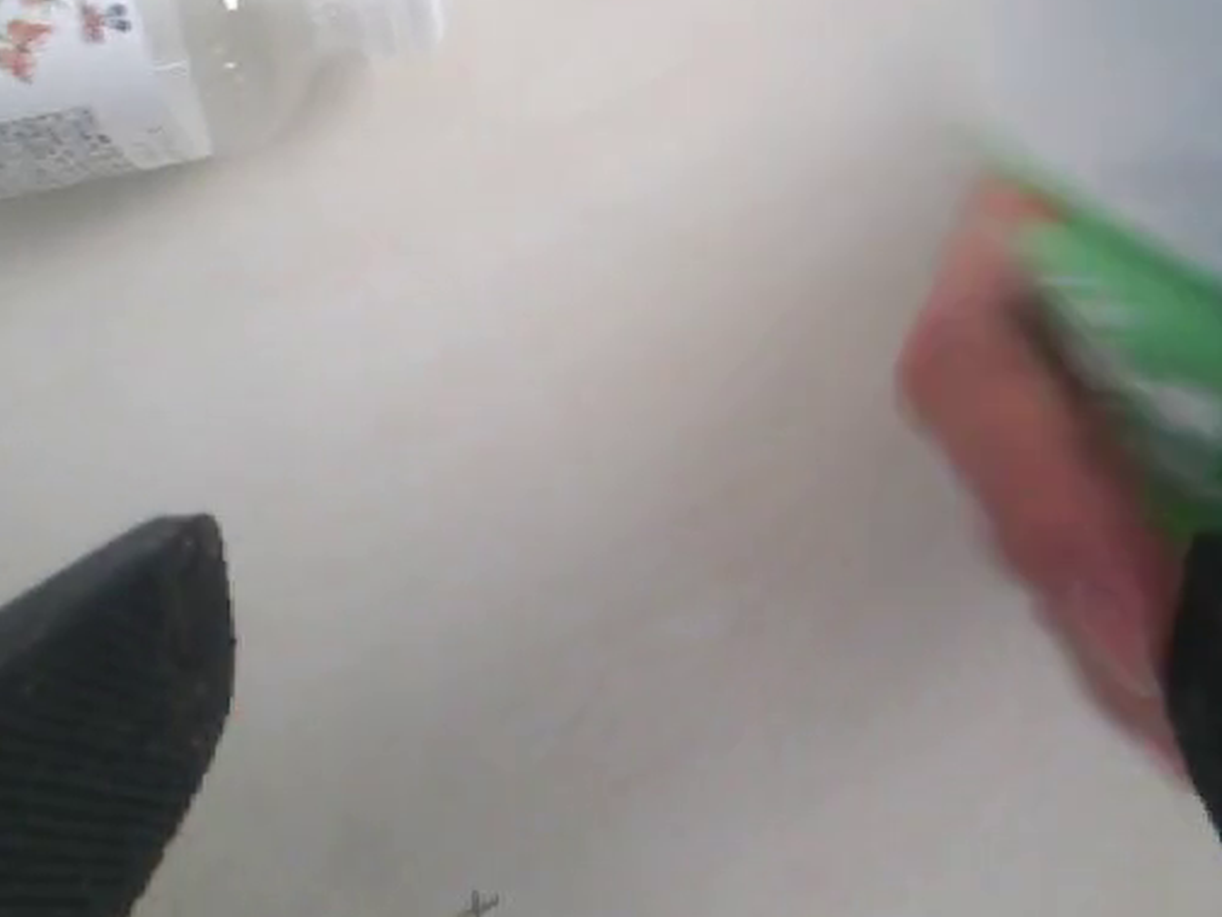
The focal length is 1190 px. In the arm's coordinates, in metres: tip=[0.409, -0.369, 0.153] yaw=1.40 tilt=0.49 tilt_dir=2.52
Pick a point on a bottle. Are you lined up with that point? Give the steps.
Bottle: pixel (141, 10)
Going straight down, the gripper lands at: (547, 480)
Gap right in the picture ≈ -0.081 m
Gap up in the picture ≈ 0.092 m
Picture right, in the arm's axes = (cos(yaw), sin(yaw)) = (cos(1.40), sin(1.40)) = (0.170, 0.985)
Picture up, in the arm's axes = (-sin(yaw), cos(yaw)) = (-0.985, 0.170)
Move = gap right · picture right + gap up · picture up = -0.081 · (0.170, 0.985) + 0.092 · (-0.985, 0.170) = (-0.104, -0.064) m
Target = tip + move = (0.409, -0.369) + (-0.104, -0.064) = (0.305, -0.433) m
Length of the move = √((-0.104)² + (-0.064)²) = 0.122 m
Lined up (within 0.02 m)? 0.122 ≥ 0.02, so no
